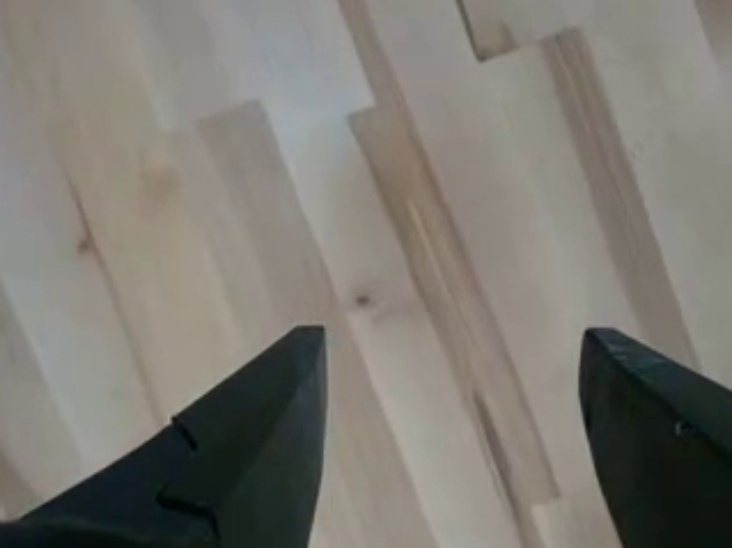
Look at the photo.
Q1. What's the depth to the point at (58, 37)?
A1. Close to 30.8 centimetres.

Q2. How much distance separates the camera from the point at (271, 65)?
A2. 30.2 centimetres from the camera.

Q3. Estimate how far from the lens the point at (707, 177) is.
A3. Close to 29.3 centimetres.

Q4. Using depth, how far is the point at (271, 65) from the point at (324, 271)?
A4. It comes to 8.7 centimetres.

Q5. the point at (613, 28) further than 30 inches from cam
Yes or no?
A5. No

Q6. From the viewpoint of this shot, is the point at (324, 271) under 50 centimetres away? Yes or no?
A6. Yes

